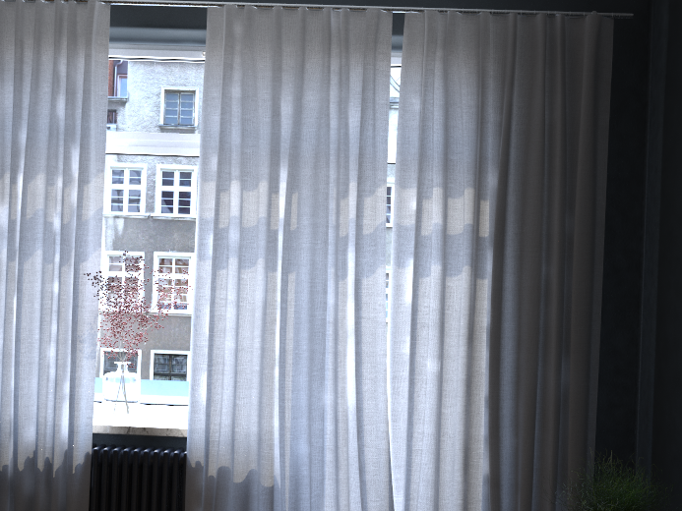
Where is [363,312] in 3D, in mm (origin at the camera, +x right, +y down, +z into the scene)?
(100, 251, 3852)

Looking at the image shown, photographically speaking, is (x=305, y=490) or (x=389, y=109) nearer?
(x=305, y=490)

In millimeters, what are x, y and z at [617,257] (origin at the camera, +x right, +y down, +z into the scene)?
(1286, 13, 4087)

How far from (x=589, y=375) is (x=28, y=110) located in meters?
2.80

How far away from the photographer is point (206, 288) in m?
3.92

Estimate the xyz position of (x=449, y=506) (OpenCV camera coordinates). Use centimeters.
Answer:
(48, 111, 382)

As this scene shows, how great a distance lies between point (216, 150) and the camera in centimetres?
396

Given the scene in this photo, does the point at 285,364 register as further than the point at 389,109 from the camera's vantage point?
No

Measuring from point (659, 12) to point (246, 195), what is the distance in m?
2.05

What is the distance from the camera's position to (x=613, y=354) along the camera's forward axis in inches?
160

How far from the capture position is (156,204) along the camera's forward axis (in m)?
4.35

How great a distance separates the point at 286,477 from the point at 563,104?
80.8 inches

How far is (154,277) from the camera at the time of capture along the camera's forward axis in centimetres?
433

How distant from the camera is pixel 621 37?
4147 millimetres

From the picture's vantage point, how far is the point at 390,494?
151 inches

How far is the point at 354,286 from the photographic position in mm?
3870

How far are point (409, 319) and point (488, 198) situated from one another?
0.64 metres

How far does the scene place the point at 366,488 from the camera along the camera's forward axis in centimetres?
378

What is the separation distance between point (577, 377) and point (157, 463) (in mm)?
1916

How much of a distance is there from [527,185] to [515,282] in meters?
0.44

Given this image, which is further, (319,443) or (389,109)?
(389,109)
